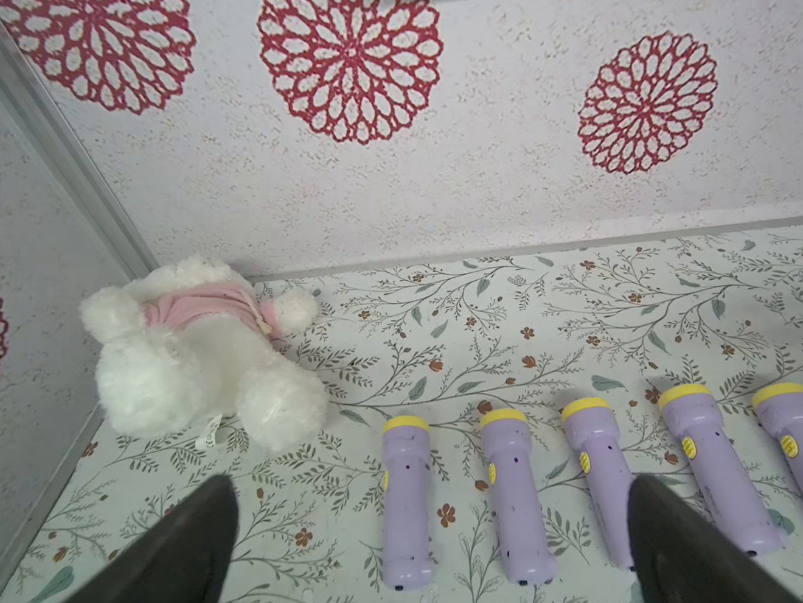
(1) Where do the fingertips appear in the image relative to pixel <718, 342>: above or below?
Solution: below
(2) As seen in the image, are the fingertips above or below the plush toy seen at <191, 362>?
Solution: below
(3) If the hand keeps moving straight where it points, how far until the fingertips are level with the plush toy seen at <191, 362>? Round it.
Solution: 19 centimeters
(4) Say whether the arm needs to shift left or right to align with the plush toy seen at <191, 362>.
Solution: left
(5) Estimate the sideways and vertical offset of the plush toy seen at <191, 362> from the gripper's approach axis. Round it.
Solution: left: 19 centimeters / down: 12 centimeters
